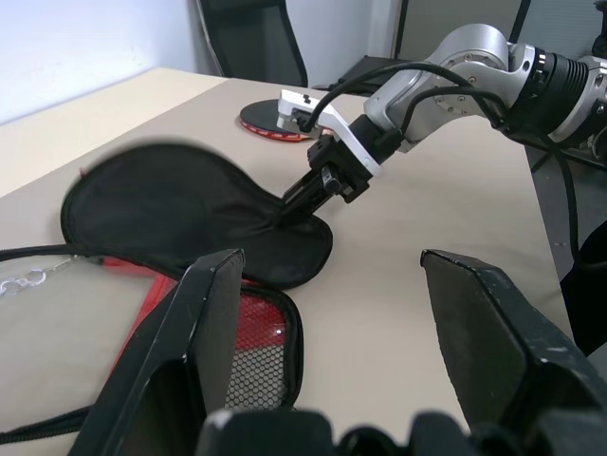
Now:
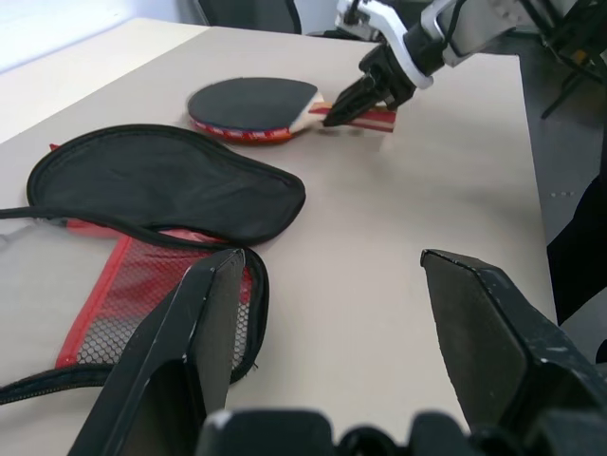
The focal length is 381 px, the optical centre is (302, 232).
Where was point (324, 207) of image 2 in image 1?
[349, 253]
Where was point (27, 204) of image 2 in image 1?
[63, 241]
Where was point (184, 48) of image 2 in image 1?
[204, 97]
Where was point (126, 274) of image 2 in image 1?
hidden
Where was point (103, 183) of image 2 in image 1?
[137, 223]
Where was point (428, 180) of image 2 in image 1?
[444, 231]
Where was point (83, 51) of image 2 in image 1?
[108, 96]
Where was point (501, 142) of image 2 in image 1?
[508, 196]
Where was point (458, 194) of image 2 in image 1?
[473, 244]
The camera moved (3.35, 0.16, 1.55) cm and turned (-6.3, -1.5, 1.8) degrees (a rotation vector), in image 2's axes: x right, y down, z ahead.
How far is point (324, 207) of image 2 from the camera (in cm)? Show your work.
Match in image 1: (349, 253)
Lens distortion: small
Corrected for the turn = (349, 253) rotated by (6.3, 1.5, -1.8) degrees = (359, 209)
Shift in x = 359 - 324 = 35 px
Pixels from centre = 359 - 302 = 57 px
Depth = (focal length × move right - pixels from centre × move ahead) / shift = (381 × 3.35 - 57 × 1.55) / 35 = (1276.35 - 88.35) / 35 = 1188 / 35 = 33.9 cm
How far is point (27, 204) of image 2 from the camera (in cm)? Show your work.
Match in image 1: (63, 241)
Lens distortion: small
Corrected for the turn = (63, 241) rotated by (6.3, 1.5, -1.8) degrees = (76, 206)
Shift in x = 76 - 27 = 49 px
Pixels from centre = 76 - 302 = -226 px
Depth = (focal length × move right - pixels from centre × move ahead) / shift = (381 × 3.35 - (-226) × 1.55) / 49 = (1276.35 - (-350.3)) / 49 = 1626.65 / 49 = 33.2 cm
